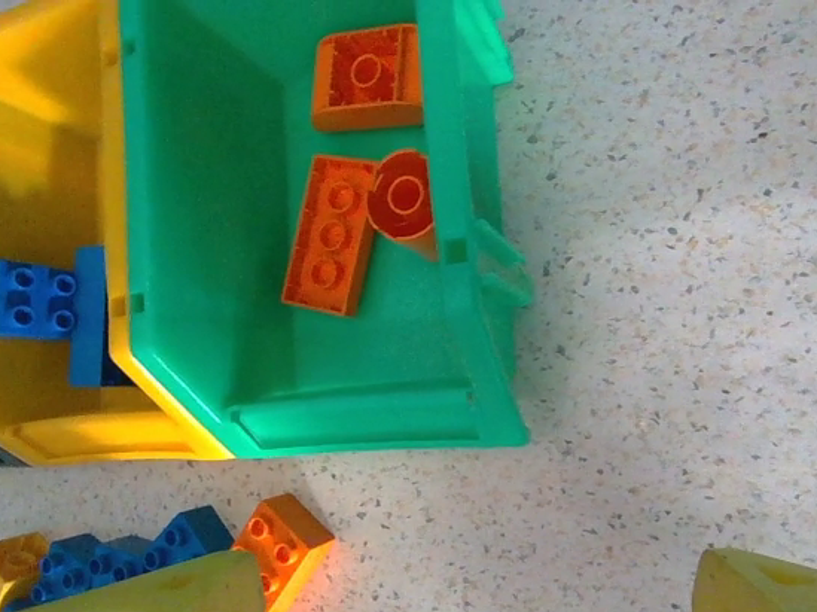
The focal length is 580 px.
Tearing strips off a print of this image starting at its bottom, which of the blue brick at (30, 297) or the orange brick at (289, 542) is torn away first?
the orange brick
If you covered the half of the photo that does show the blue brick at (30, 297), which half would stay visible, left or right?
right
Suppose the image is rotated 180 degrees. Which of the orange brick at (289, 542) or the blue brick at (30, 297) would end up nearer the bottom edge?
the blue brick
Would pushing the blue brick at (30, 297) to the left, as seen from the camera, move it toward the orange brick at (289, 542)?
no
